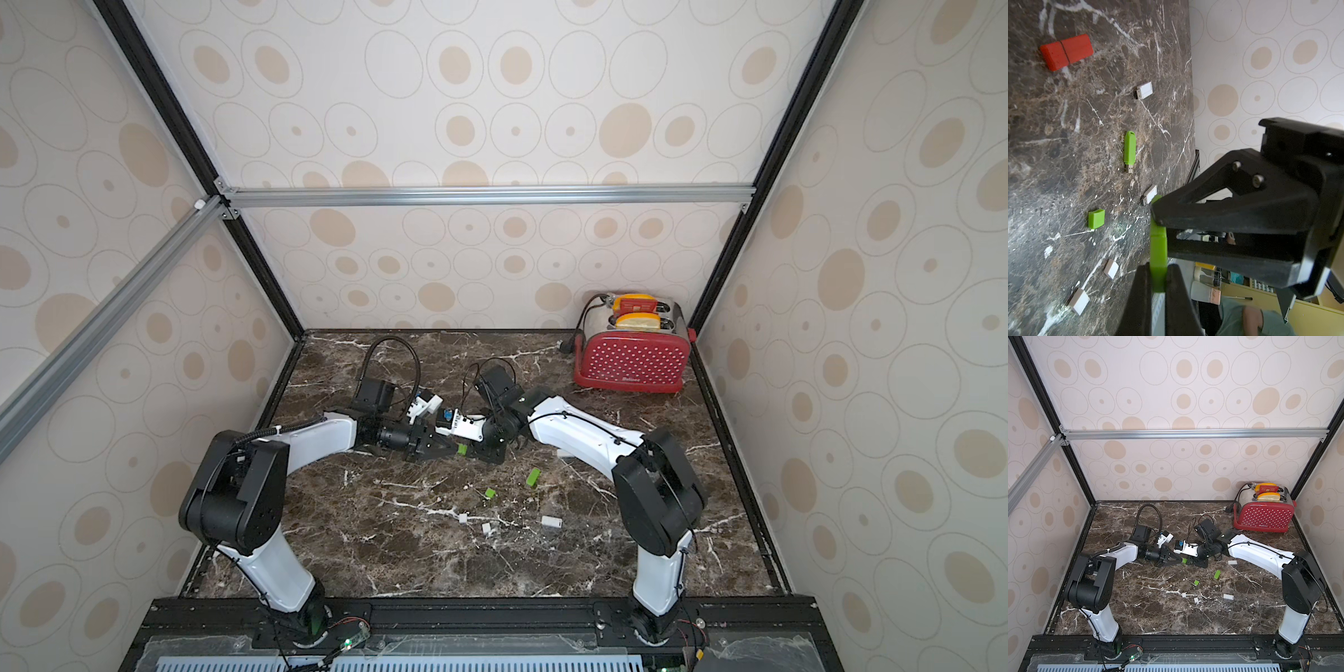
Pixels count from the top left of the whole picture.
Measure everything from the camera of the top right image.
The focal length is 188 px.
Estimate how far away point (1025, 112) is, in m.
0.14
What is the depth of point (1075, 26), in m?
0.17
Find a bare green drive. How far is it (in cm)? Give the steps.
Pixel: (1130, 148)
Endpoints: (1128, 172), (1130, 131)
Size in pixels = sqrt((1130 - 1128)^2 + (172 - 131)^2) = 41 px
Physical size: about 5.5 cm
Distance = focal length * physical size / size in pixels = 188 * 5.5 / 41 = 25.2 cm
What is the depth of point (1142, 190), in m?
0.33
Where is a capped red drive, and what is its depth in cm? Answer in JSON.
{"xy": [1067, 52], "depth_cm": 15.9}
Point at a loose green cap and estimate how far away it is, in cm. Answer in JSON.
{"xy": [1096, 223], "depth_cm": 20.6}
